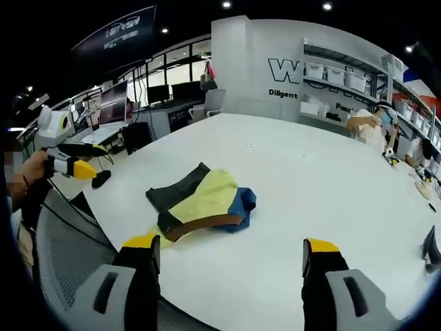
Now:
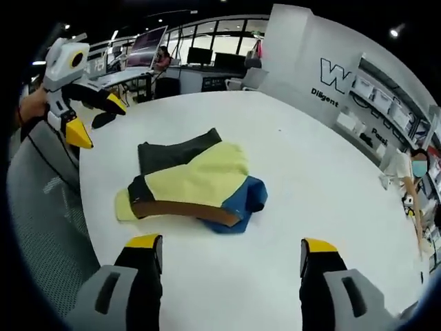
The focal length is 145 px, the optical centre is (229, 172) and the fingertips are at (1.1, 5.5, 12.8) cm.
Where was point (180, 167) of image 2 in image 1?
[191, 196]
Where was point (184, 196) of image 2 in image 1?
[202, 214]
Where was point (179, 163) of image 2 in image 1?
[188, 195]
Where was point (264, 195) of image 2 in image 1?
[253, 197]
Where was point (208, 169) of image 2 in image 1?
[210, 191]
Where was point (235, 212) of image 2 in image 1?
[238, 214]
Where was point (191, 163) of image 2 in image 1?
[196, 191]
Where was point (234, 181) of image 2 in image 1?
[230, 194]
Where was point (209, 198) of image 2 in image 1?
[218, 210]
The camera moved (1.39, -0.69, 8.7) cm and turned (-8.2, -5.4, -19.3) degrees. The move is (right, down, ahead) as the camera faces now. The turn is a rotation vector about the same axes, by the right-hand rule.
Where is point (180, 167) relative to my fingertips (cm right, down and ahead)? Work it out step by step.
Match in image 1: (191, 196)
Lens distortion: small
Corrected for the turn = (191, 196) rotated by (8.2, 5.4, 19.3) degrees = (203, 164)
Parallax in x = 203 - 180 = 23 px
Pixels from centre = 203 - 229 = -26 px
Depth = (focal length · move right - pixels from centre · move ahead) / parallax = (145 · 1.39 - (-26) · 8.7) / 23 = (201.55 - (-226.2)) / 23 = 427.75 / 23 = 18.6 cm
Right of the camera ≈ -6.5 cm
Down from the camera ≈ -0.7 cm
Offset = (right, down, depth) - fingertips = (-6.5, -0.7, 18.6) - (1.1, 5.5, 12.8) = (-7.6, -6.2, 5.8) cm
Between the fingers? no
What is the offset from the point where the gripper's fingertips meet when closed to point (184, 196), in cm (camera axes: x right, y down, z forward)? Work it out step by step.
Match in image 1: (202, 214)
Lens distortion: small
Corrected for the turn = (202, 214) rotated by (8.2, 5.4, 19.3) degrees = (208, 184)
Parallax in x = 208 - 184 = 24 px
Pixels from centre = 208 - 229 = -21 px
Depth = (focal length · move right - pixels from centre · move ahead) / parallax = (145 · 1.39 - (-21) · 8.7) / 24 = (201.55 - (-182.7)) / 24 = 384.25 / 24 = 16.0 cm
Right of the camera ≈ -5.2 cm
Down from the camera ≈ 2.8 cm
Offset = (right, down, depth) - fingertips = (-5.2, 2.8, 16.0) - (1.1, 5.5, 12.8) = (-6.3, -2.7, 3.2) cm
Between the fingers? no
